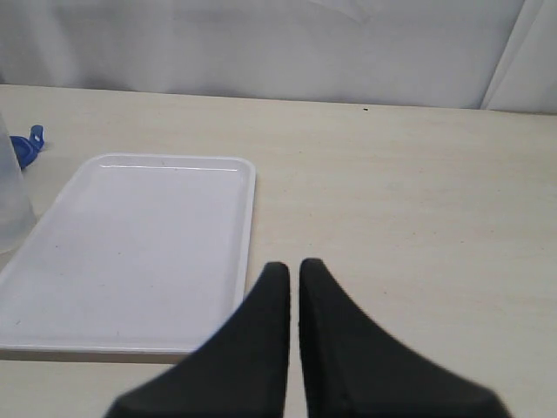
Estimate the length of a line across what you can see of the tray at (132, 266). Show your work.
Real span: about 20.7 cm
Opposite edges: (18, 251), (247, 256)
Span in pixels = sqrt((247 - 18)^2 + (256 - 251)^2) = 229 px
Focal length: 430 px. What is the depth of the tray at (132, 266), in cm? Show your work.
Depth = focal length * real span / span in pixels = 430 * 20.7 / 229 = 38.9 cm
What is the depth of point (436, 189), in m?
0.497
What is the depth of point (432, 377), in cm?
6.0
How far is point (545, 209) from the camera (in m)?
0.470
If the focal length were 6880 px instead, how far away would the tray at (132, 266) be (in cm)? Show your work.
Depth = focal length * real span / span in pixels = 6880 * 20.7 / 229 = 621.9 cm
